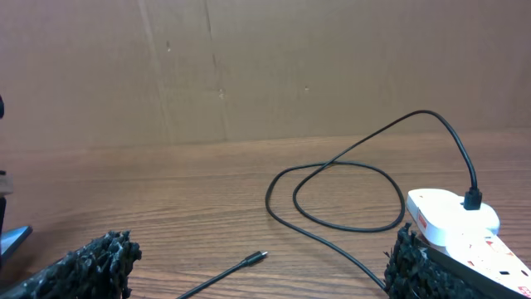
For alignment with the connector at (473,195), would you move the gripper left or right?
To bring the tool in line with the connector at (473,195), nudge it right.

Measured only along the gripper's pointing direction, how far away from the fingertips is the connector at (473,195)?
The axial distance from the jaws to the connector at (473,195) is 16.4cm.

